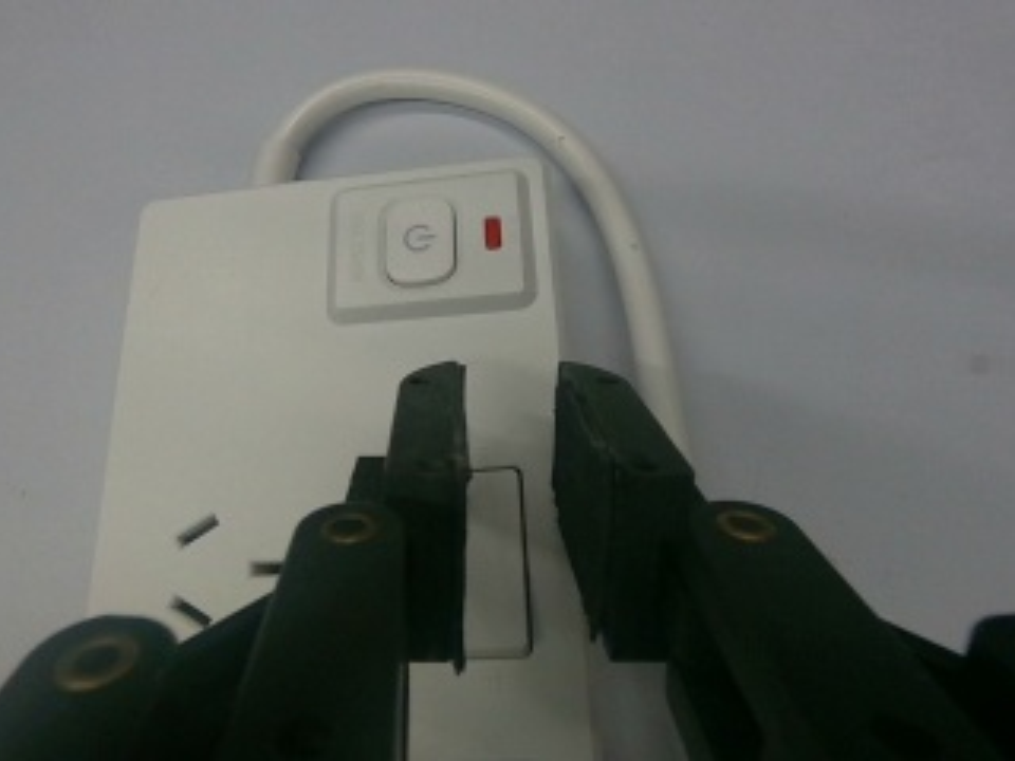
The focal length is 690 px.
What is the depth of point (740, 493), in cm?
13.2
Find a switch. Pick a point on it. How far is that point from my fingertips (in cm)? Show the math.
Where the fingertips would meet: pixel (503, 419), depth ≈ 11.2 cm
Switch: pixel (420, 217), depth ≈ 13.1 cm
Forward = object depth - fingertip depth = 13.1 - 11.2 = 1.9 cm
Right of the fingertips ≈ -1.4 cm
Down from the fingertips ≈ -3.7 cm
Straight-line distance = sqrt(forward^2 + right^2 + down^2) = sqrt(1.9^2 + (-1.4)^2 + (-3.7)^2) = 4.4 cm
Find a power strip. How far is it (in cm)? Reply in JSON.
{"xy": [318, 286], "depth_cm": 13.2}
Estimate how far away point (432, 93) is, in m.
0.167
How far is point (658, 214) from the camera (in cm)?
15.3
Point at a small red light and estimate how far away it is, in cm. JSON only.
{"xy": [493, 220], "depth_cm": 12.9}
